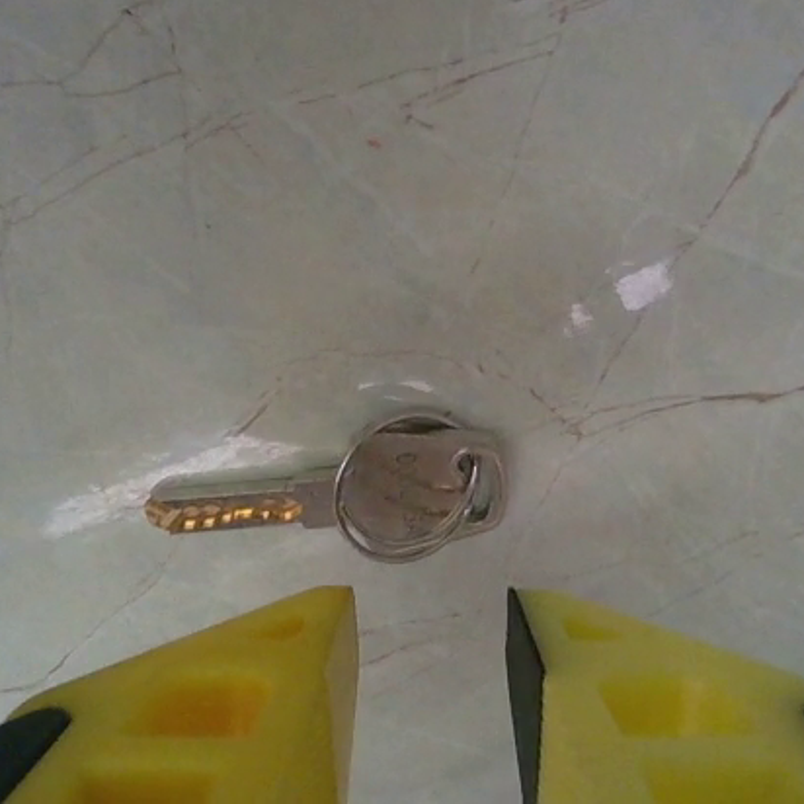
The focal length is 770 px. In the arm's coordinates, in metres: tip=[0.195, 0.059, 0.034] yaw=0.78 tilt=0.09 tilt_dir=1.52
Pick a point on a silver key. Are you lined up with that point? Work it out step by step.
Silver key: pixel (373, 492)
Going straight down, the gripper lands at: (422, 515)
Gap right in the image: about -0.007 m
Gap up in the image: about 0.004 m
Image right, in the arm's axes = (cos(yaw), sin(yaw)) = (cos(0.78), sin(0.78)) = (0.711, 0.703)
Image up, in the arm's axes = (-sin(yaw), cos(yaw)) = (-0.703, 0.711)
Move = gap right * image right + gap up * image up = -0.007 * (0.711, 0.703) + 0.004 * (-0.703, 0.711) = (-0.008, -0.002) m
Target = tip + move = (0.195, 0.059) + (-0.008, -0.002) = (0.187, 0.057) m
Distance to move = sqrt((-0.008)^2 + (-0.002)^2) = 0.008 m
Lined up (within 0.02 m)? 0.008 < 0.02, so yes
